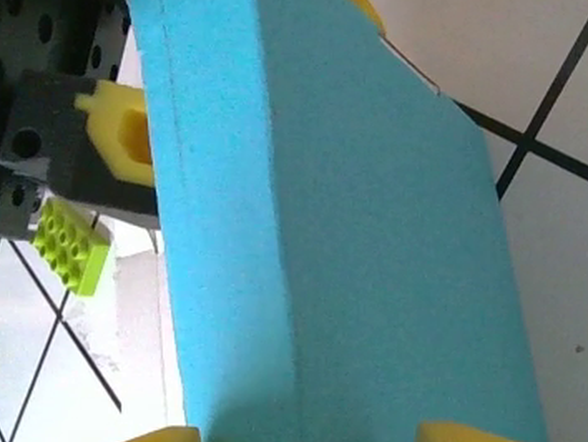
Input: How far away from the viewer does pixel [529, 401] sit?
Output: 18 cm.
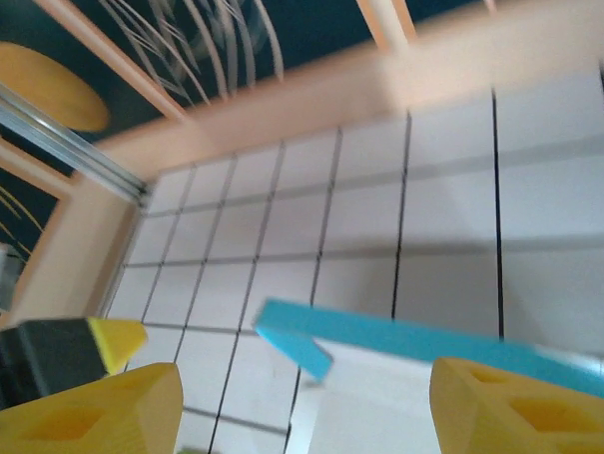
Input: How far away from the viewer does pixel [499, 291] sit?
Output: 36 cm.
